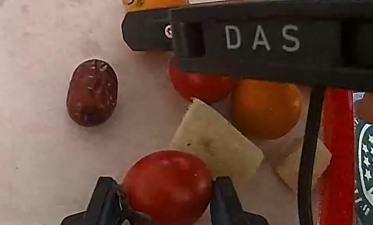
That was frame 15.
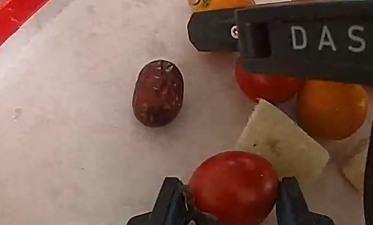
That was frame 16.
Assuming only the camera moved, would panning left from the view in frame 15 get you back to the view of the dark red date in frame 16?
yes
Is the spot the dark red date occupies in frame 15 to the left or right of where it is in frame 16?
left
